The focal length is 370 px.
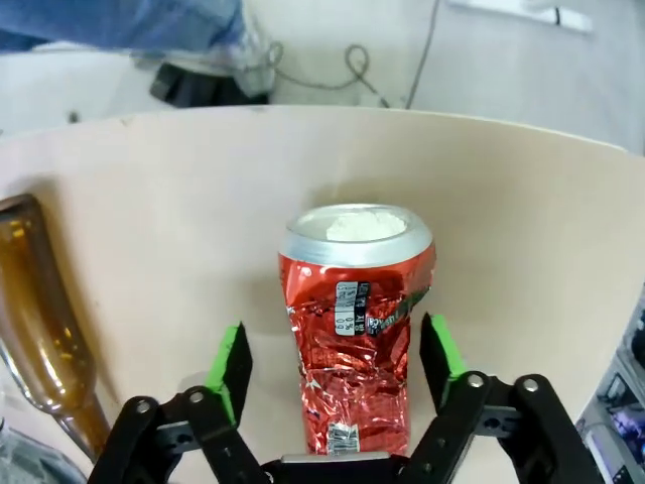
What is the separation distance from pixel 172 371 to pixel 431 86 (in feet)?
3.040

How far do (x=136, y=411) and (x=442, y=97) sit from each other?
986 mm

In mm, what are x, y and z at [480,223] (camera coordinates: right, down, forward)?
(65, -11, 143)

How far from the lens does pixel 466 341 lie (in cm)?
16.8

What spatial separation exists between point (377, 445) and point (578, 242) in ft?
0.422

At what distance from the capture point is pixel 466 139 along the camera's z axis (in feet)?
0.427

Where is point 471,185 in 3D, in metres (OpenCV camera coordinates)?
(0.059, -0.025, 0.137)

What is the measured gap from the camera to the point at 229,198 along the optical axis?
146mm

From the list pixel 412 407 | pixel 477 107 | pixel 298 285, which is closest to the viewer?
pixel 298 285

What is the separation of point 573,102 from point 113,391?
1197 mm

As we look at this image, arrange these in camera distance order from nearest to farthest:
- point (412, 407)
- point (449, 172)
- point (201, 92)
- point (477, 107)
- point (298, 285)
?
point (298, 285)
point (449, 172)
point (412, 407)
point (201, 92)
point (477, 107)

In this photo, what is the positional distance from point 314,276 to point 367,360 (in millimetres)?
37

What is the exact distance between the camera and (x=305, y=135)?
0.441 ft

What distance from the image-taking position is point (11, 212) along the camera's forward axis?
129 millimetres

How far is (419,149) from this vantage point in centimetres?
13.3

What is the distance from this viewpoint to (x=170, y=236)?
0.508 feet

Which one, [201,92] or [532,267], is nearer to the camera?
[532,267]

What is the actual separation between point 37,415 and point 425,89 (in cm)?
101.3

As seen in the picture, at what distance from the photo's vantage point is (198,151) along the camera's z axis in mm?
139

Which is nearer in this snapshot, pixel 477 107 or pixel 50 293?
pixel 50 293

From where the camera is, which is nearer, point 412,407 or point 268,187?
point 268,187

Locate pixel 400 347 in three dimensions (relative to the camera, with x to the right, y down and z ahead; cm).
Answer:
(2.7, 3.4, 12.4)

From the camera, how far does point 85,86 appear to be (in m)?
0.856
